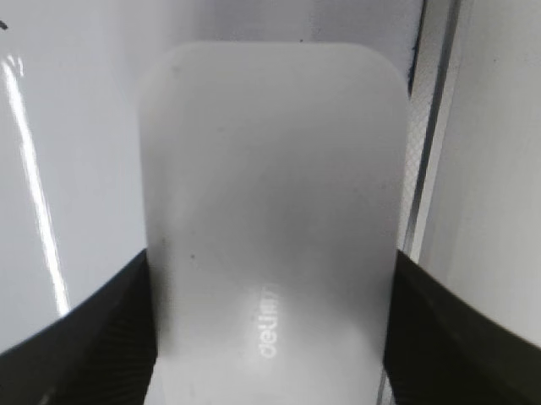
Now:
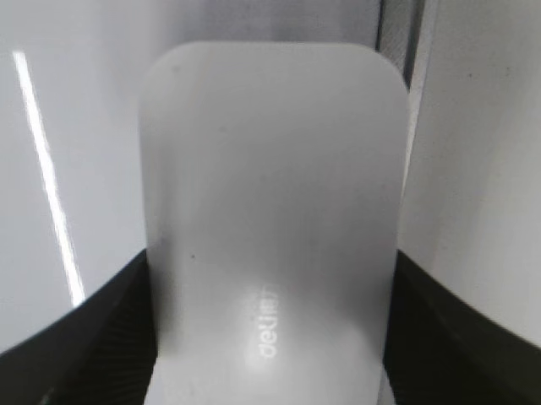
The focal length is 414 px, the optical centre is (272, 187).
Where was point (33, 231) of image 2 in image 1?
[91, 203]
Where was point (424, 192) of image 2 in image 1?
[450, 166]
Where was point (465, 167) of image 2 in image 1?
[487, 143]
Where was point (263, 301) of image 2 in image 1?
moved
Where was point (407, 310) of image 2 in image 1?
on the gripper
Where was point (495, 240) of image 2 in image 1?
[512, 210]
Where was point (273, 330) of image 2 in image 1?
moved
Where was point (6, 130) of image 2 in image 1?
[75, 106]
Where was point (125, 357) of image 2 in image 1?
on the gripper
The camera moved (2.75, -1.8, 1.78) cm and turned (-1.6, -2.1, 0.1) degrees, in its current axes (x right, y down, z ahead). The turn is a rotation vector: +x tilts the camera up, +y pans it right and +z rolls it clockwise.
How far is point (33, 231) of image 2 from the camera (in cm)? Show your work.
In image 1: (91, 203)
Lens distortion: small
Without the rotation = (91, 203) rotated by (1.6, 2.1, -0.1) degrees = (109, 192)
Disparity in x = 109 - 33 = 76 px
Pixels from centre = 109 - 272 = -163 px
Depth = (focal length · move right - pixels from centre · move ahead) / disparity = (414 · 2.75 - (-163) · 1.78) / 76 = (1138.5 - (-290.14)) / 76 = 1428.64 / 76 = 18.8 cm
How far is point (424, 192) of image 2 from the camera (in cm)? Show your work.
In image 1: (450, 166)
Lens distortion: small
Without the rotation = (450, 166) rotated by (1.6, 2.1, -0.1) degrees = (469, 154)
Disparity in x = 469 - 424 = 45 px
Pixels from centre = 469 - 272 = 197 px
Depth = (focal length · move right - pixels from centre · move ahead) / disparity = (414 · 2.75 - 197 · 1.78) / 45 = (1138.5 - 350.66) / 45 = 787.84 / 45 = 17.5 cm
